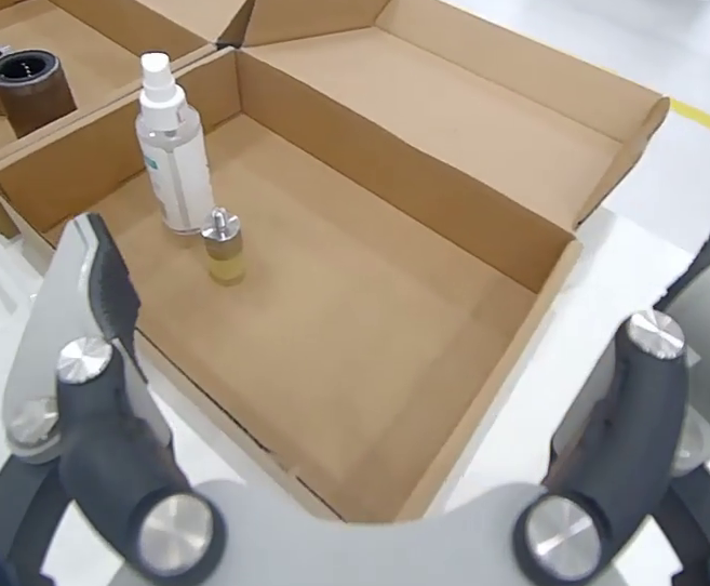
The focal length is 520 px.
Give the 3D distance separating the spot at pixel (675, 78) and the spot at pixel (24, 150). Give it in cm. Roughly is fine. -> 186 centimetres or so.
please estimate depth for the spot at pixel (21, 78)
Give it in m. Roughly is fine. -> It's roughly 0.40 metres from the lens.
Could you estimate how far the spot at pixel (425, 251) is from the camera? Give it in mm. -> Its depth is about 394 millimetres.
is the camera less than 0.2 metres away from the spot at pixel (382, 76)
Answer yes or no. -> No
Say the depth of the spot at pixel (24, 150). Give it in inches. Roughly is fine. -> 13 inches from the camera.
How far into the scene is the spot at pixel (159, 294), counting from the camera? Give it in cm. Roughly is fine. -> I'd say 36 centimetres.
